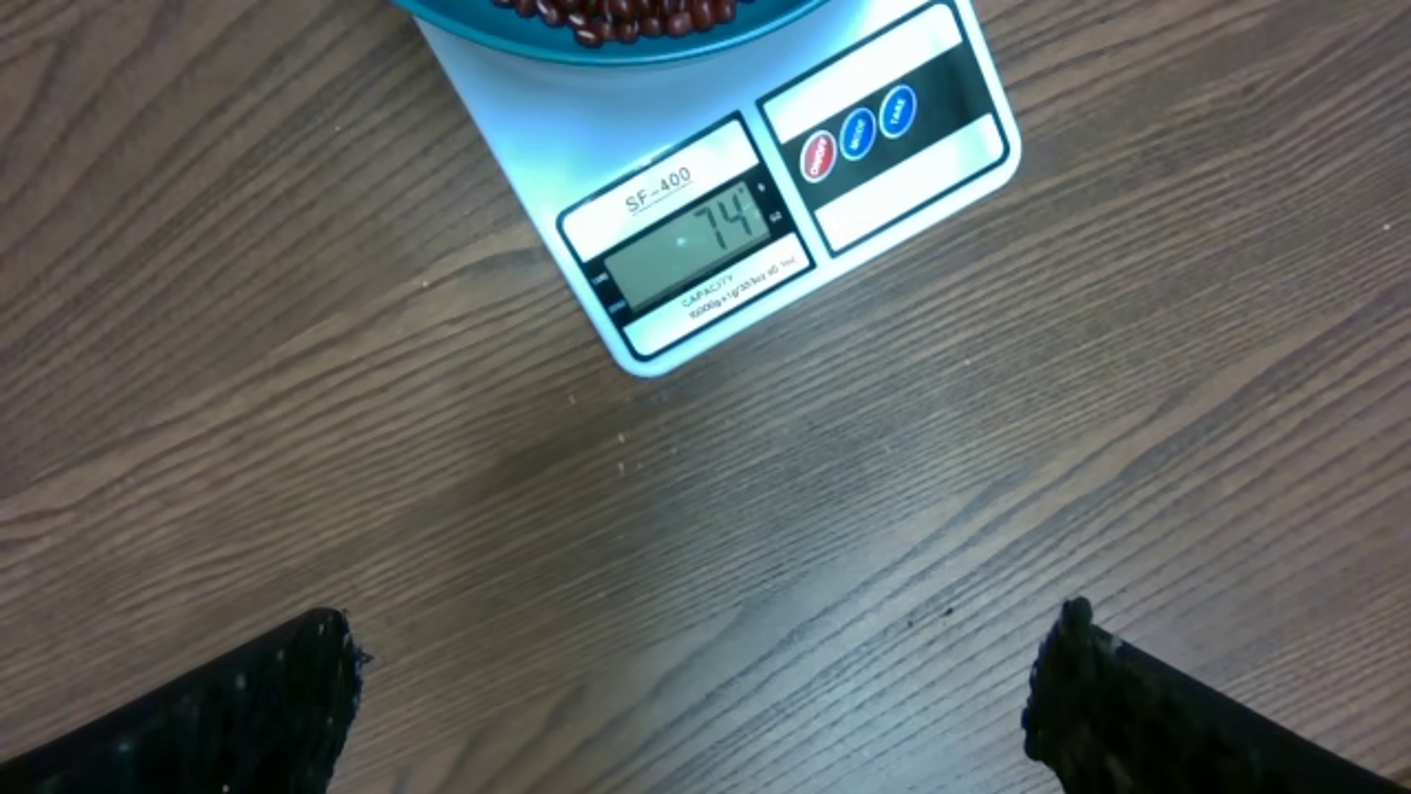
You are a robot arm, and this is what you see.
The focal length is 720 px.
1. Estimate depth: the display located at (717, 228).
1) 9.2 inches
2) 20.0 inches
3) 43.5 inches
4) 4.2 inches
1)
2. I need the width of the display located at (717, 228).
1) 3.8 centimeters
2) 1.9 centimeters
2)
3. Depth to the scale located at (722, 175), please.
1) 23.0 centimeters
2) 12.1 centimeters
1)
